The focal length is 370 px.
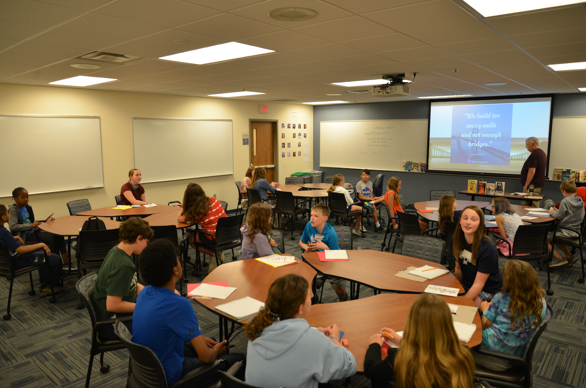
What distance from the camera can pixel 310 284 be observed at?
9.56 feet

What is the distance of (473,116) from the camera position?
879 centimetres

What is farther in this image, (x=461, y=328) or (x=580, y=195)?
(x=580, y=195)

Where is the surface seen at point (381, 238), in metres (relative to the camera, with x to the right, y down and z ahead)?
(1.69, 0.85, 6.91)

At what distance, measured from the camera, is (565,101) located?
307 inches

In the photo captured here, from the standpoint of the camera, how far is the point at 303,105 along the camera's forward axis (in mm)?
11442

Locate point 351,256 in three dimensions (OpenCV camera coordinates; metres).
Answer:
(0.57, 0.60, 3.50)

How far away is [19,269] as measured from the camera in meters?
4.03

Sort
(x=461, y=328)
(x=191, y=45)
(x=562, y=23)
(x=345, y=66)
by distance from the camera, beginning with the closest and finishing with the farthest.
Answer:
(x=461, y=328) < (x=562, y=23) < (x=191, y=45) < (x=345, y=66)

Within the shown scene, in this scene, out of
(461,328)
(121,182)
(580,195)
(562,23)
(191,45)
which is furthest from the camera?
(121,182)

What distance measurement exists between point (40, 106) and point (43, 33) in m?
4.04

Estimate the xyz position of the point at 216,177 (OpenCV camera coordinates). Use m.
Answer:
(-1.94, -0.43, 9.35)

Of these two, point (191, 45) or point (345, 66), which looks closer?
point (191, 45)

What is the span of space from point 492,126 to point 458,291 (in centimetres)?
723

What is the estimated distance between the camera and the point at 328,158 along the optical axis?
1170cm

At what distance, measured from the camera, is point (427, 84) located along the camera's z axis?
6.40 metres

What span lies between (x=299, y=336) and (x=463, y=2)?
2355 mm

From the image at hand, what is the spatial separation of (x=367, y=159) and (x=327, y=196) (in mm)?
4037

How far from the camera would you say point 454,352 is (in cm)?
155

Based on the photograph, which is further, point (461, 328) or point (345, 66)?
point (345, 66)

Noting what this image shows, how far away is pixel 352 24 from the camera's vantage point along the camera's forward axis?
288cm

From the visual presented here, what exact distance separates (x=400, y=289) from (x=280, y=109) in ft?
28.3

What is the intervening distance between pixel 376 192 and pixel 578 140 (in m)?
4.40
